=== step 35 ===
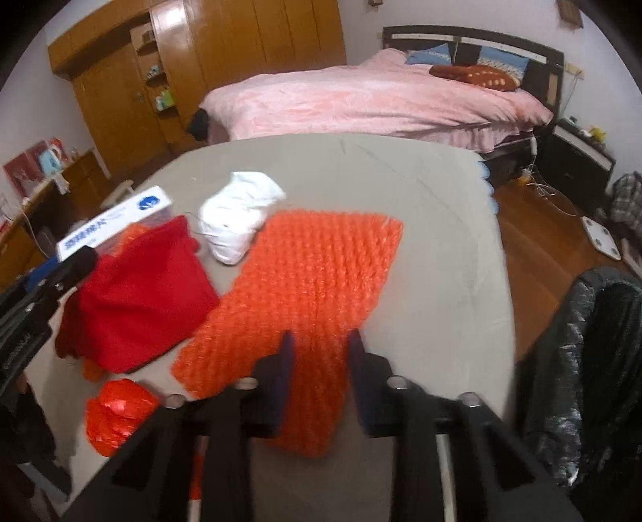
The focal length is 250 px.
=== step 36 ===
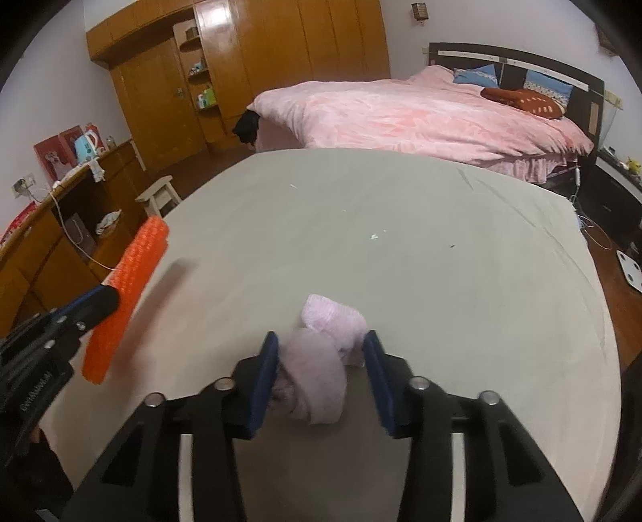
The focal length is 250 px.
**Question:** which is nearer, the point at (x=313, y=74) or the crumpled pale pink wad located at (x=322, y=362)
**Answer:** the crumpled pale pink wad located at (x=322, y=362)

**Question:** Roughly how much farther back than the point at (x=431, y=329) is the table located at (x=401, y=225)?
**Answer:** roughly 7.3 centimetres

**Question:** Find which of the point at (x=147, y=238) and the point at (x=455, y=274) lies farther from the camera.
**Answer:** the point at (x=455, y=274)

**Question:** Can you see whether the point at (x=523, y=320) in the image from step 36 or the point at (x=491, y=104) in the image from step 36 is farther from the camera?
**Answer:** the point at (x=491, y=104) in the image from step 36

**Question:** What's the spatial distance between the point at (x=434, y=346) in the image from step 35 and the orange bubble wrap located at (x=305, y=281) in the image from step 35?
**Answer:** roughly 8.2 centimetres

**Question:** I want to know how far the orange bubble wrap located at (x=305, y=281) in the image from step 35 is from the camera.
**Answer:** roughly 14.5 centimetres

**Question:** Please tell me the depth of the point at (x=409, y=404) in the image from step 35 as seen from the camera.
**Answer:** roughly 6.5 centimetres

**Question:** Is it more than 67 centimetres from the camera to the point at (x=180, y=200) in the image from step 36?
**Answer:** yes

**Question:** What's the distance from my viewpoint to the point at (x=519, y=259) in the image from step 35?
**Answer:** roughly 73.6 centimetres

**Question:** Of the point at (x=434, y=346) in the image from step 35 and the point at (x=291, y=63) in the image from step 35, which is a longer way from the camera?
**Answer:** the point at (x=291, y=63) in the image from step 35

